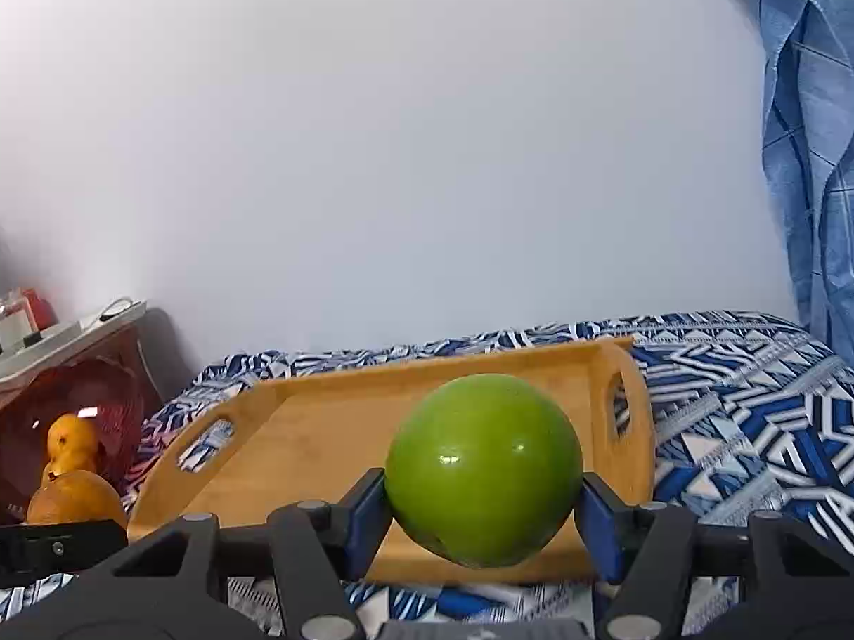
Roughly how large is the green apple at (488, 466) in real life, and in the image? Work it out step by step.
Physical size: about 4.9 cm
Edge pixels: (425, 549), (544, 393)
Size in the image = sqrt((544 - 425)^2 + (549 - 393)^2) = 196 px
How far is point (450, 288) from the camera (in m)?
0.678
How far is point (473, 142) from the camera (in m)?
0.604
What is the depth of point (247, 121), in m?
0.620
